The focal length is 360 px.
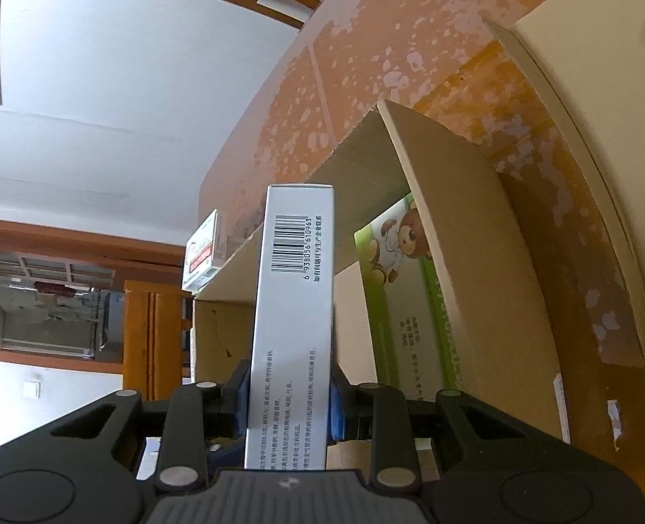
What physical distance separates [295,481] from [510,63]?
270 mm

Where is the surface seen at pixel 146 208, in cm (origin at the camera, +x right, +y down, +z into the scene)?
(-93.4, -29.6, 179.2)

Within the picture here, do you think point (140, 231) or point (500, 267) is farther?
point (140, 231)

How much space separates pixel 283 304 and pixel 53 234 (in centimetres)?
216.3

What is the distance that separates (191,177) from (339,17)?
139.2 cm

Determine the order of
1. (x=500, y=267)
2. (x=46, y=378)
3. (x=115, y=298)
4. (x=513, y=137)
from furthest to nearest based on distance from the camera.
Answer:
(x=115, y=298), (x=46, y=378), (x=513, y=137), (x=500, y=267)

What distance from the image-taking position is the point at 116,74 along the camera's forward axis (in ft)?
3.338

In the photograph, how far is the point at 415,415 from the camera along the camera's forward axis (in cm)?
8.4

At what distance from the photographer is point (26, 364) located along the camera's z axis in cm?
135.1

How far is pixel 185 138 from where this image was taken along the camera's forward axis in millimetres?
1388

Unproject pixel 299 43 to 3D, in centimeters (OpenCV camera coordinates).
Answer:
(-2.8, -33.0, 48.4)

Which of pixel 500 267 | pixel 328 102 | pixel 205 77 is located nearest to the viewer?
pixel 500 267

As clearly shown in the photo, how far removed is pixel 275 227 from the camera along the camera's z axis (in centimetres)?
13.3

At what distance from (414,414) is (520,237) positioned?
13.8 centimetres

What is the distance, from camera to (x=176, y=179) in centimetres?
162.7

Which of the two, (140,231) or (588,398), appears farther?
(140,231)

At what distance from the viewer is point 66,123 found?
1.144m

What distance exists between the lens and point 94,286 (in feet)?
7.684

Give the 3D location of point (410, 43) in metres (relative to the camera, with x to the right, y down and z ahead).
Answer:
(0.085, -0.202, 0.291)

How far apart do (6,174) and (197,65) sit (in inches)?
45.56

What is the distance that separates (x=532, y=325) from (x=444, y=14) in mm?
268

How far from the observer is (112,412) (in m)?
0.070

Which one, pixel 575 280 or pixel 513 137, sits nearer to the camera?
pixel 575 280
